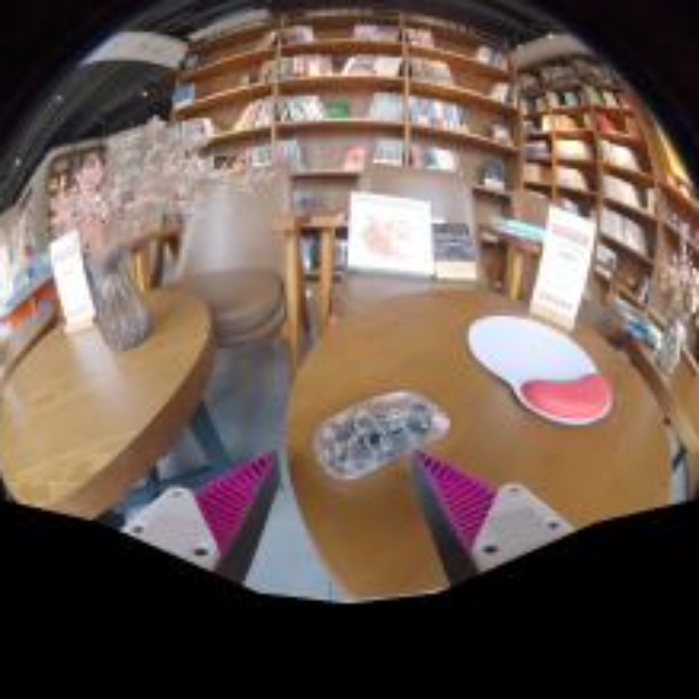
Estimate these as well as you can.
From the viewpoint of this photo, the surface at <365, 448> is 20.6 cm away.
The distance from the camera to the surface at <413, 199> is 92.8 cm.
Of the surface at <365, 173> and the surface at <317, 116>, the lower depth value goes to the surface at <365, 173>.
Comparing how far the surface at <512, 205> and the surface at <253, 569> are from the camera, the nearer is the surface at <253, 569>.
